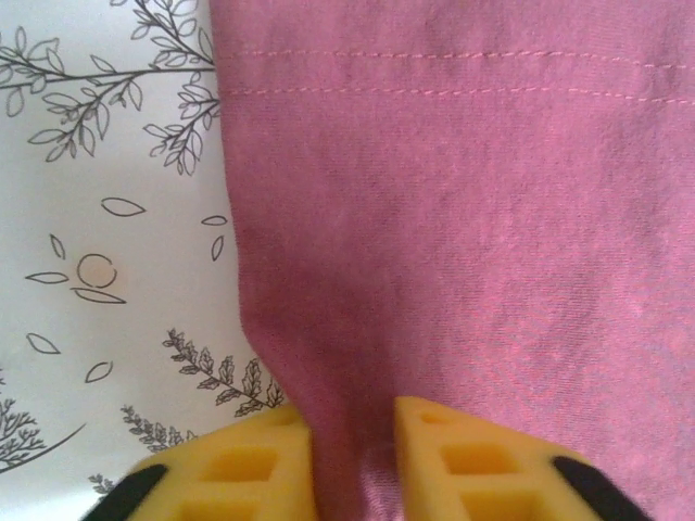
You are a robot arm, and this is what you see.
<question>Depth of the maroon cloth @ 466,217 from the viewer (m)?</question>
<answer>Approximately 0.084 metres.</answer>
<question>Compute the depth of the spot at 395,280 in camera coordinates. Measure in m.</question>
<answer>I'd estimate 0.085 metres.</answer>
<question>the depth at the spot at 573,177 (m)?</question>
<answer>Estimated at 0.086 metres.</answer>
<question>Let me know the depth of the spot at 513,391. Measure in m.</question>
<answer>0.090 metres from the camera.</answer>
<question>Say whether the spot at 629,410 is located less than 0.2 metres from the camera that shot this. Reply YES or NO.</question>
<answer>YES</answer>
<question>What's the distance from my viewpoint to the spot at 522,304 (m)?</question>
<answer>0.088 metres, roughly.</answer>
